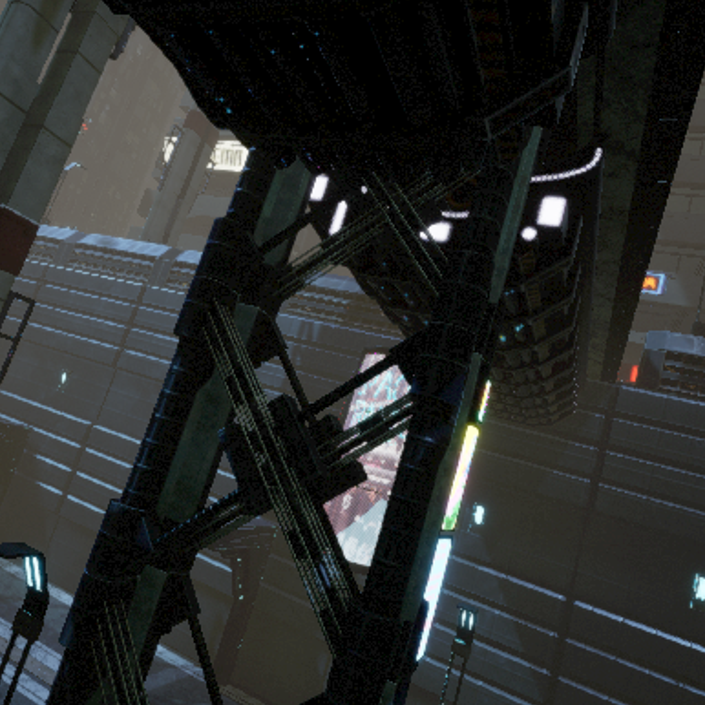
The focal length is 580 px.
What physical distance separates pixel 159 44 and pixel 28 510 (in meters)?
23.7

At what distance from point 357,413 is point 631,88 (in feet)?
48.4

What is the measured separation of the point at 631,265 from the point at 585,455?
846cm

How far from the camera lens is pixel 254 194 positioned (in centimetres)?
618

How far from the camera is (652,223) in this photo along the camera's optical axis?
27.3 feet

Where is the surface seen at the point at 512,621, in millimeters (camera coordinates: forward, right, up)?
(16362, 4324, -7284)

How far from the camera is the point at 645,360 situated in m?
17.3

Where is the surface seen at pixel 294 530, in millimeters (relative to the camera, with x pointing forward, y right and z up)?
(4953, -487, -1482)

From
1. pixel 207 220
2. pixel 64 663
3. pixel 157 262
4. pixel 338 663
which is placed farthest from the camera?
pixel 207 220

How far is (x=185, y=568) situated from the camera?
21.0ft

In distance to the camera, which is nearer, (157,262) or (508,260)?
(508,260)

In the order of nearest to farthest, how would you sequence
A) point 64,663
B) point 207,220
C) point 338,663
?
1. point 338,663
2. point 64,663
3. point 207,220

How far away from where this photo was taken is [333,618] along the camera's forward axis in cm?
465

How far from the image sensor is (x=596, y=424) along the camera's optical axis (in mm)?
16925

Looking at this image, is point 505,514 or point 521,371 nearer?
point 521,371

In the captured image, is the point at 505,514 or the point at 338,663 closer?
the point at 338,663

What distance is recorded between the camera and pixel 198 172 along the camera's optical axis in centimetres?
3059

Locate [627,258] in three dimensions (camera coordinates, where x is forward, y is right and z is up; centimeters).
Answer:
(956, 444, 154)

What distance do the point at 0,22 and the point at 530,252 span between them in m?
10.5

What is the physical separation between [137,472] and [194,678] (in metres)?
15.5

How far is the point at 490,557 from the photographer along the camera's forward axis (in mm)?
17149

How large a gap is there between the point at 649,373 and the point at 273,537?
41.2ft

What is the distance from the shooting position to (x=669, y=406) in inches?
647
